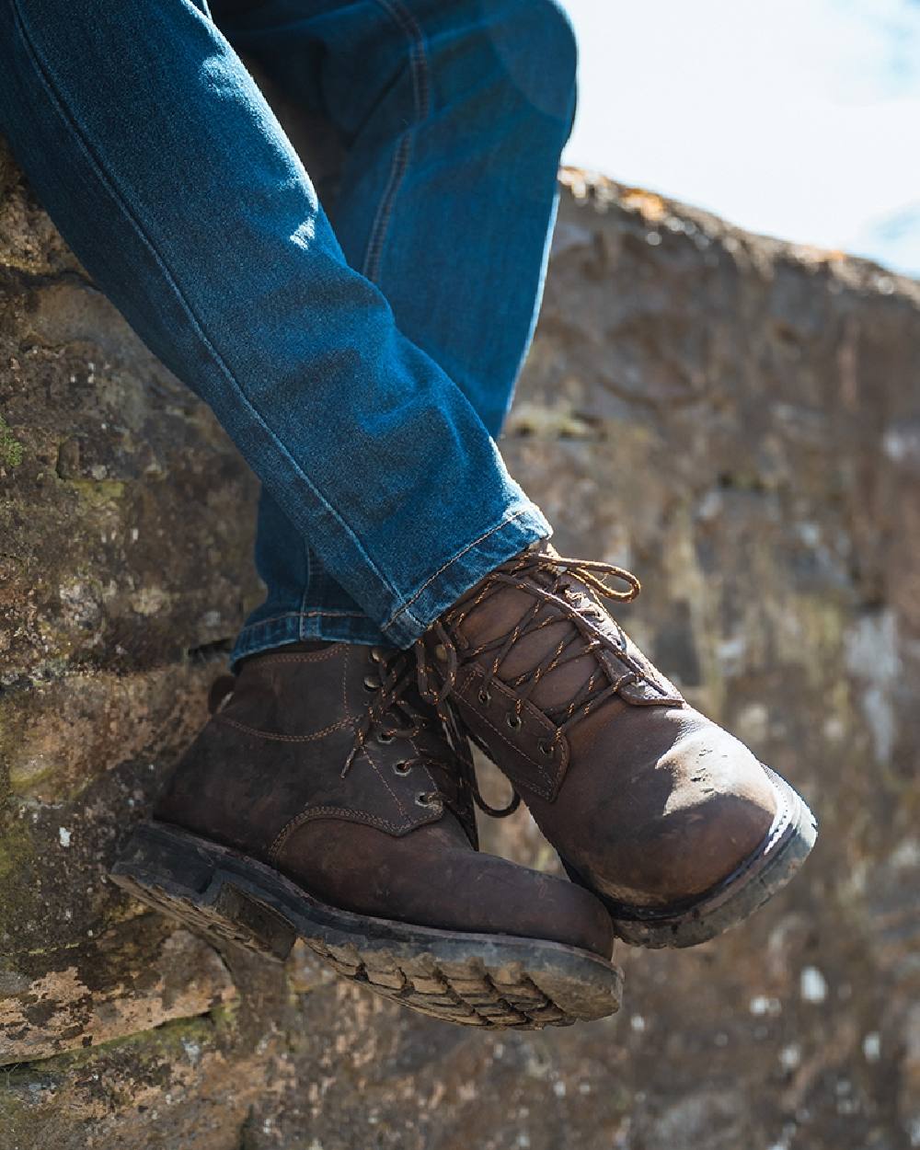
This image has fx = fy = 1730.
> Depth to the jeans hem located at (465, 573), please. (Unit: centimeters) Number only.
91
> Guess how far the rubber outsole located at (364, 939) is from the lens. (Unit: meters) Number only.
0.89
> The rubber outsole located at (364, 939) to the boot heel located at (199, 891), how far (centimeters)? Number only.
10
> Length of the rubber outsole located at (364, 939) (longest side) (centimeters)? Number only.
27
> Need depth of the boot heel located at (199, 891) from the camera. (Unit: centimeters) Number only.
93
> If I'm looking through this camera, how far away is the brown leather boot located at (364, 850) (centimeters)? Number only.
93
